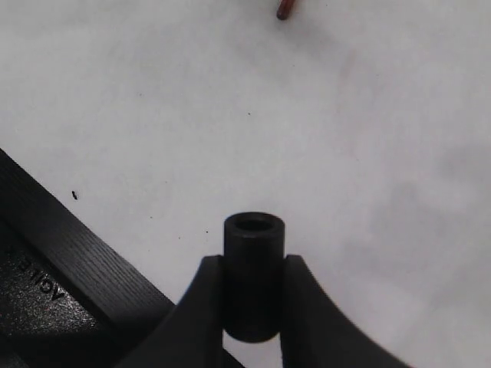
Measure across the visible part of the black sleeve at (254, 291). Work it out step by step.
Real span ~ 3.8 cm
Opposite edges: (254, 211), (254, 343)
Apparent span = 343 - 211 = 132 px
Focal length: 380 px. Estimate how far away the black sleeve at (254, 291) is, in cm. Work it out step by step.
Distance from the camera = focal length * real span / apparent span = 380 * 3.8 / 132 = 10.9 cm
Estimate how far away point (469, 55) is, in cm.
31.5
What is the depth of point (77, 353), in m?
0.309
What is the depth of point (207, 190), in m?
0.321
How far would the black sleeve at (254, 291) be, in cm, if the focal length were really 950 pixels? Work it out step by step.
Distance from the camera = focal length * real span / apparent span = 950 * 3.8 / 132 = 27.3 cm
